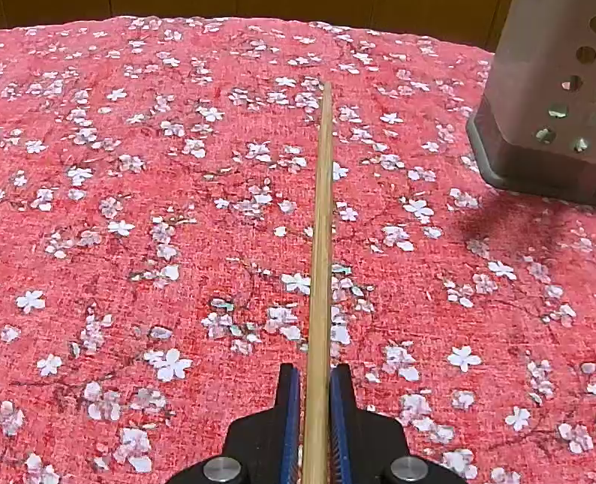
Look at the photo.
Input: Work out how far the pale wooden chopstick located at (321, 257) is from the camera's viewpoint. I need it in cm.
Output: 14.8 centimetres.
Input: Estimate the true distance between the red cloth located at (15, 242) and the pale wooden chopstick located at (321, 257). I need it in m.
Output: 0.118 metres.
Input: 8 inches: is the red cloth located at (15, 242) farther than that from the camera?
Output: No.
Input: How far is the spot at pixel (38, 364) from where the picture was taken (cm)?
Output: 12.4 centimetres.
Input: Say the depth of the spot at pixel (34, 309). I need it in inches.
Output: 5.4 inches.
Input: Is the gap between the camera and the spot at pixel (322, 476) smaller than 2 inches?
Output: No.
